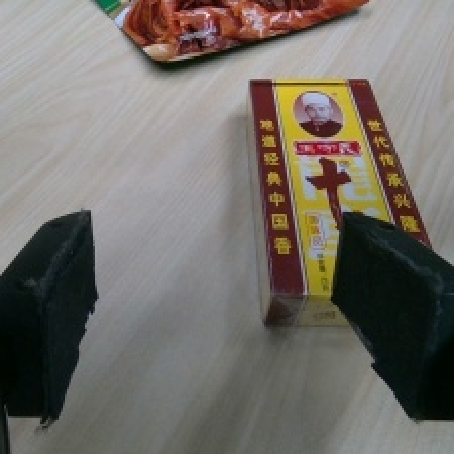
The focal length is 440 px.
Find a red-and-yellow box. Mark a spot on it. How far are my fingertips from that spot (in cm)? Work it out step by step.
Where the fingertips would meet: pixel (215, 245), depth: about 11.4 cm
Red-and-yellow box: pixel (327, 170), depth: about 17.7 cm
Forward = object depth - fingertip depth = 17.7 - 11.4 = 6.3 cm
Right of the fingertips: about 5.1 cm
Down from the fingertips: about -2.6 cm
Straight-line distance = sqrt(forward^2 + right^2 + down^2) = sqrt(6.3^2 + 5.1^2 + (-2.6)^2) = 8.5 cm
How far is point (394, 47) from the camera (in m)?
0.272
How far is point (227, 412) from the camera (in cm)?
14.5
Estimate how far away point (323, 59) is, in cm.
26.5
